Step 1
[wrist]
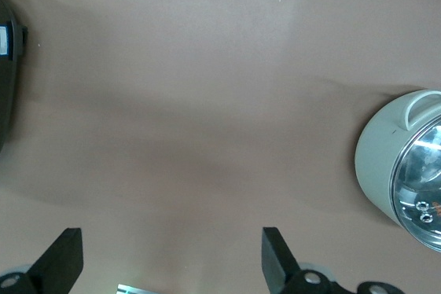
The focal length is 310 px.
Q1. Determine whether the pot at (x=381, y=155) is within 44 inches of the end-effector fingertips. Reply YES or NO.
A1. YES

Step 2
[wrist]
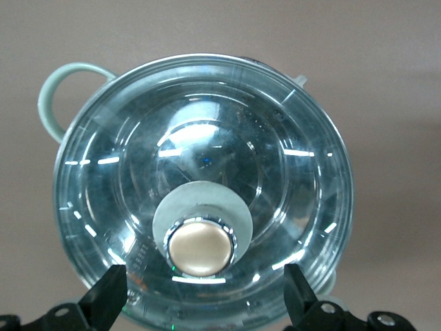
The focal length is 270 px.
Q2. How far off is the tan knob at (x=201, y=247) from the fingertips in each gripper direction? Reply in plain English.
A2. The end effector reaches the tan knob at (x=201, y=247) with its fingertips after moving 0.1 inches left, 0.5 inches up and 0.0 inches forward.

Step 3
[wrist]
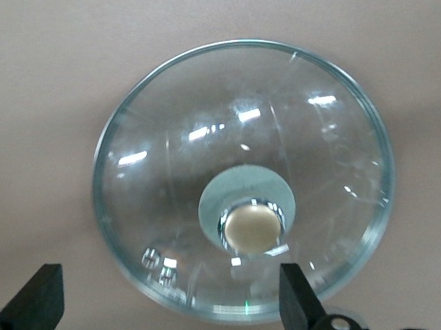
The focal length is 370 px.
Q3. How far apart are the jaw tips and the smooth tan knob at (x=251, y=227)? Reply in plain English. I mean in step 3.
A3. The separation between the fingertips and the smooth tan knob at (x=251, y=227) measures 3.4 inches.

